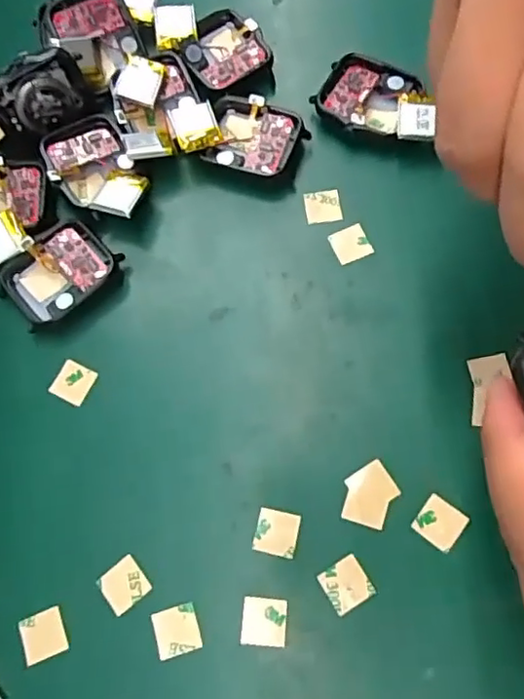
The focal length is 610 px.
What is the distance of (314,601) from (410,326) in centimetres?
11.1

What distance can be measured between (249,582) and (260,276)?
0.122m

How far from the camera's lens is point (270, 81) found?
0.289 metres

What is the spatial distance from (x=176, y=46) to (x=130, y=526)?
0.217 meters

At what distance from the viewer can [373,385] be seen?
24.0 cm

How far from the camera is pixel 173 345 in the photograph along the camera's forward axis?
25.3cm

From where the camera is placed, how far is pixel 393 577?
216 millimetres

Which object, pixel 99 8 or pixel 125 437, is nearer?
pixel 125 437

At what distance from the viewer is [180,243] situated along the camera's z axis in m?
0.274

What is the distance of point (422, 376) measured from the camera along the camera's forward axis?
0.785 ft

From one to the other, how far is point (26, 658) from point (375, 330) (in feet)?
0.579

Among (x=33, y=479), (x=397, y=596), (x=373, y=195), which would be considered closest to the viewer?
(x=397, y=596)

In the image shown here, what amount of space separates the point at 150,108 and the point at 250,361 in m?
0.129

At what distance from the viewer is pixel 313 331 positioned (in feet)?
0.817

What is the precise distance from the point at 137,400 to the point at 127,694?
104 mm

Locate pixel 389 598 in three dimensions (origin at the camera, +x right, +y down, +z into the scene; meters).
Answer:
(0.045, 0.087, 0.214)

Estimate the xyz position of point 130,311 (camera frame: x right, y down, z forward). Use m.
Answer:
(-0.056, -0.016, 0.259)

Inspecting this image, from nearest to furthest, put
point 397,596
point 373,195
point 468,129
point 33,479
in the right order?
point 468,129, point 397,596, point 33,479, point 373,195

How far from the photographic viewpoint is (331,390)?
0.791 ft

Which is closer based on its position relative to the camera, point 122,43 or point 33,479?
point 33,479

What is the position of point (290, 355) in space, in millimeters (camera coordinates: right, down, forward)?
(12, 2, 247)

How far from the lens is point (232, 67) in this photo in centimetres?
28.8

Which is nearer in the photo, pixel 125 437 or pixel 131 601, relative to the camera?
pixel 131 601
